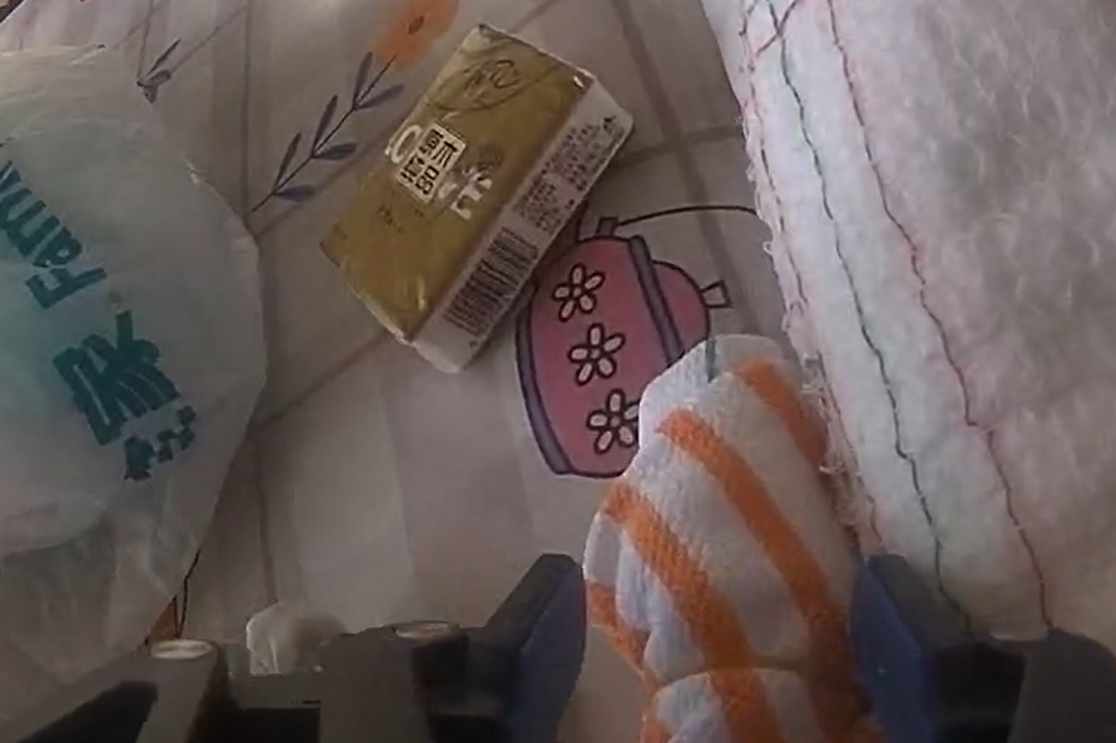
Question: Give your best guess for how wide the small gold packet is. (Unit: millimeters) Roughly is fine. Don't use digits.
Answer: seventy-two millimetres

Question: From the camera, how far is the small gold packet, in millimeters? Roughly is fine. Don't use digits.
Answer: two hundred forty-six millimetres

